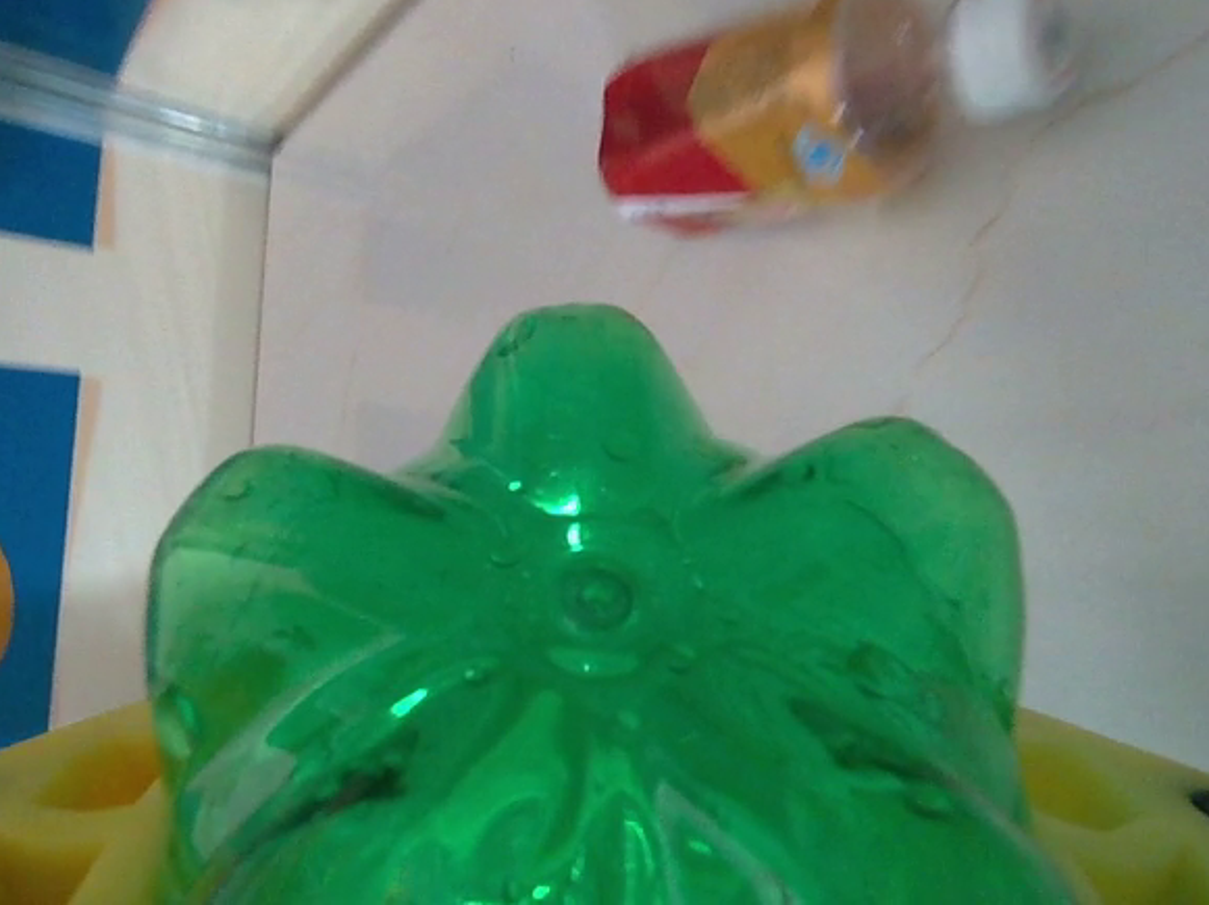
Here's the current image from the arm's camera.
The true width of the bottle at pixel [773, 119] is 53 mm.
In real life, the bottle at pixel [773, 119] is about 132 mm long.
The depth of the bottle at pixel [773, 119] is 218 mm.
